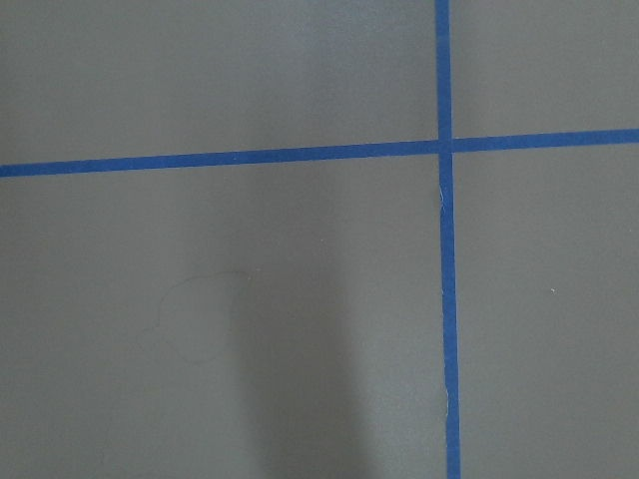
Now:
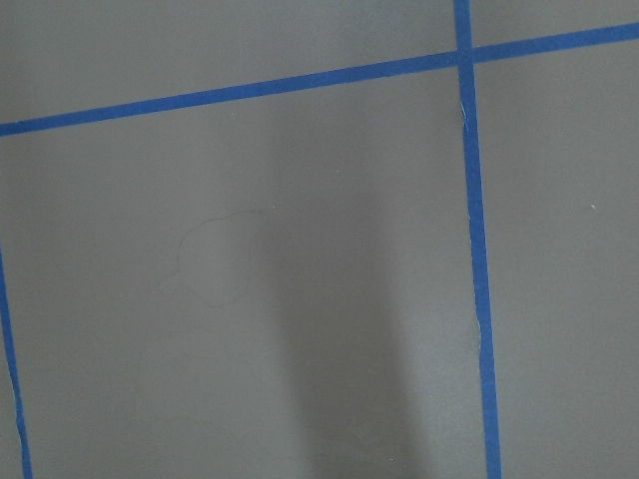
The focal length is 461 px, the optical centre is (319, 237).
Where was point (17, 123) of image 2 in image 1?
[2, 167]
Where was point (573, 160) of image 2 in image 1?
[537, 247]
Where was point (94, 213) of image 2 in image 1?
[75, 262]
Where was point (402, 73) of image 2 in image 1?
[388, 155]
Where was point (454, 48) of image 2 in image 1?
[436, 137]
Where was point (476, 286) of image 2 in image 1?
[446, 357]
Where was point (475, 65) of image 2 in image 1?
[454, 154]
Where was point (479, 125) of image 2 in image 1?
[455, 208]
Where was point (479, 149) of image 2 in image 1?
[454, 230]
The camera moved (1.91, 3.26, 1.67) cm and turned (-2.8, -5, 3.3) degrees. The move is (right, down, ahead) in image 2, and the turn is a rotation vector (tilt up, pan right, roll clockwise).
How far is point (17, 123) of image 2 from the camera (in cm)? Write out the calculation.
In image 1: (2, 167)
Lens distortion: small
Corrected for the turn = (2, 167) rotated by (2.8, 5, -3.3) degrees = (52, 165)
Disparity in y = 165 - 123 = 42 px
Pixels from centre = 165 - 237 = -72 px
Depth = (focal length * move down - pixels from centre * move ahead) / disparity = (461 * 3.26 - (-72) * 1.67) / 42 = (1502.86 - (-120.24)) / 42 = 1623.1 / 42 = 38.6 cm
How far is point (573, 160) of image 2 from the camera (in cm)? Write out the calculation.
In image 1: (537, 247)
Lens distortion: small
Corrected for the turn = (537, 247) rotated by (2.8, 5, -3.3) degrees = (588, 210)
Disparity in y = 210 - 160 = 50 px
Pixels from centre = 210 - 237 = -27 px
Depth = (focal length * move down - pixels from centre * move ahead) / disparity = (461 * 3.26 - (-27) * 1.67) / 50 = (1502.86 - (-45.09)) / 50 = 1547.95 / 50 = 31.0 cm
